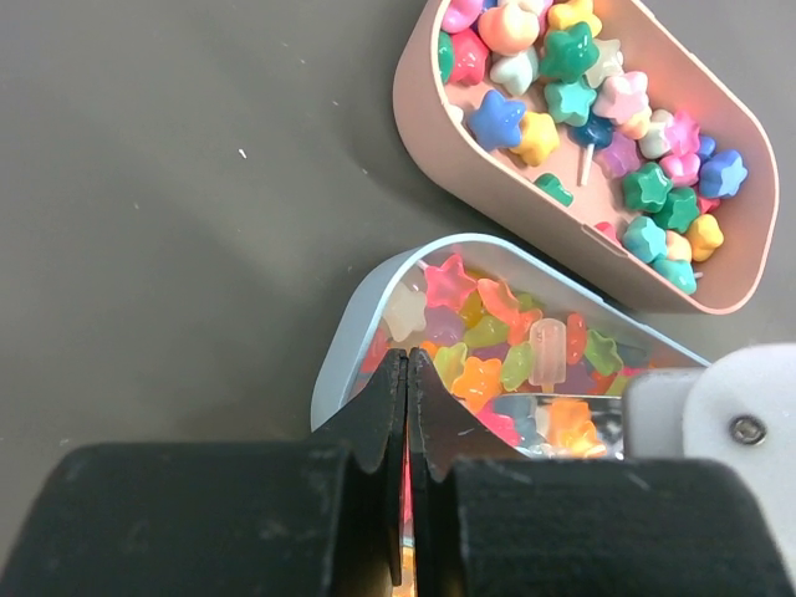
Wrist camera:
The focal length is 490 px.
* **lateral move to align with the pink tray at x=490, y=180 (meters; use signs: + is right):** +0.029
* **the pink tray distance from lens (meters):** 0.172
